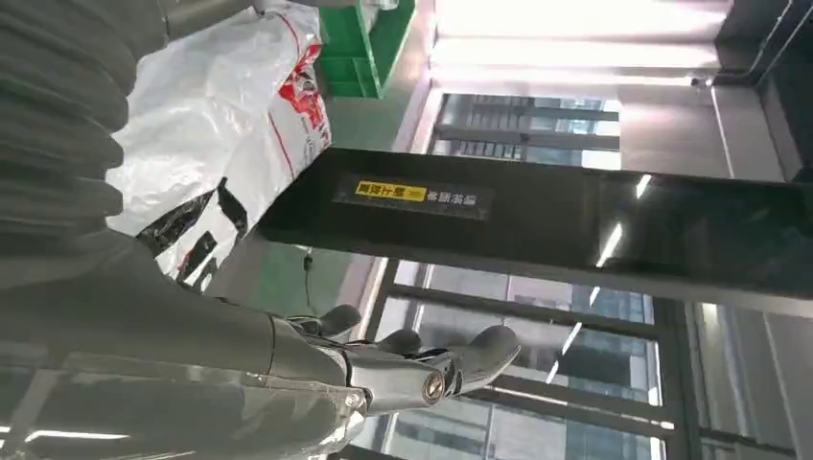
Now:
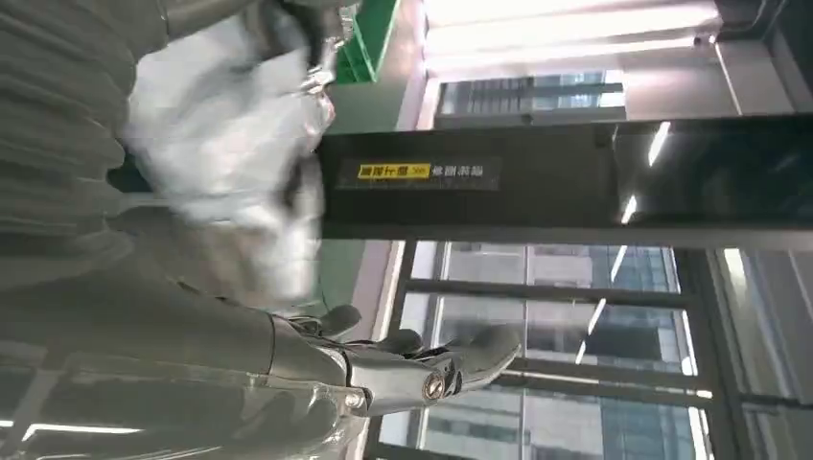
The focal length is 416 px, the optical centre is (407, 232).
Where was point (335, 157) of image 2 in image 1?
[334, 170]
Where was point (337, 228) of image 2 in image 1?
[332, 241]
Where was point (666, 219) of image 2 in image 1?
[638, 268]
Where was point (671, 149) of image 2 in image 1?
[650, 202]
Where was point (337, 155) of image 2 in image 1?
[337, 168]
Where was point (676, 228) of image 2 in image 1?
[646, 277]
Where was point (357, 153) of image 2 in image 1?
[357, 169]
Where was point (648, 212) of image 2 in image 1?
[622, 258]
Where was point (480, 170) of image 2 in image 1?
[473, 200]
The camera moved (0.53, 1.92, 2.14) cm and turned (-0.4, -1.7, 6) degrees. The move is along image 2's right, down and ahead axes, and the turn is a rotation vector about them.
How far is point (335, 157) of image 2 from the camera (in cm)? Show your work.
In image 1: (334, 170)
Lens distortion: small
Without the rotation = (334, 170) rotated by (0.4, 1.7, -6) degrees = (340, 175)
Parallax in y = 175 - 157 = 18 px
Pixels from centre = 175 - 232 = -57 px
Depth = (focal length · move down - pixels from centre · move ahead) / parallax = (416 · 1.92 - (-57) · 2.14) / 18 = (798.72 - (-121.98)) / 18 = 920.7 / 18 = 51.2 cm
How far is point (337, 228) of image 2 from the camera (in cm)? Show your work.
In image 1: (332, 241)
Lens distortion: small
Without the rotation = (332, 241) rotated by (0.4, 1.7, -6) degrees = (346, 245)
Parallax in y = 245 - 228 = 17 px
Pixels from centre = 245 - 232 = 13 px
Depth = (focal length · move down - pixels from centre · move ahead) / parallax = (416 · 1.92 - 13 · 2.14) / 17 = (798.72 - 27.82) / 17 = 770.9 / 17 = 45.3 cm
